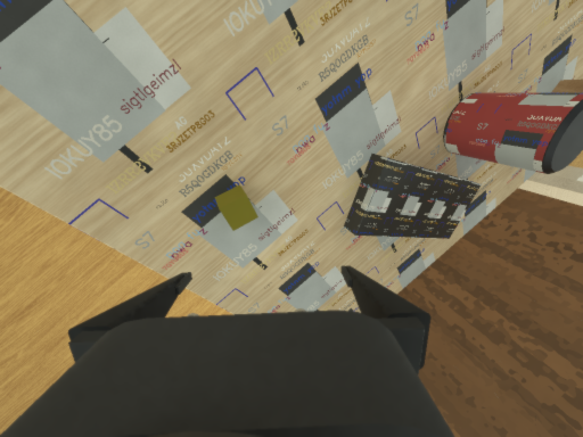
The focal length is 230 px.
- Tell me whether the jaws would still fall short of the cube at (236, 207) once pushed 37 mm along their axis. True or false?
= true
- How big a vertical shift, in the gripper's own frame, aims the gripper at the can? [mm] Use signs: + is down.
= -95
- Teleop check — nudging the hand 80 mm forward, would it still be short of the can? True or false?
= true
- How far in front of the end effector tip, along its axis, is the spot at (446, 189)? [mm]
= 183
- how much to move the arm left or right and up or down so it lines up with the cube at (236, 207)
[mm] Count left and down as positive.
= (32, -25)
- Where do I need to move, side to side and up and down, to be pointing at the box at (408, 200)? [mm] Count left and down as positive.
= (-167, -14)
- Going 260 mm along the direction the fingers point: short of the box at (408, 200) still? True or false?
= false
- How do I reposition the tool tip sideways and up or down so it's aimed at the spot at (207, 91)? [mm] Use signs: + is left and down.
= (48, -116)
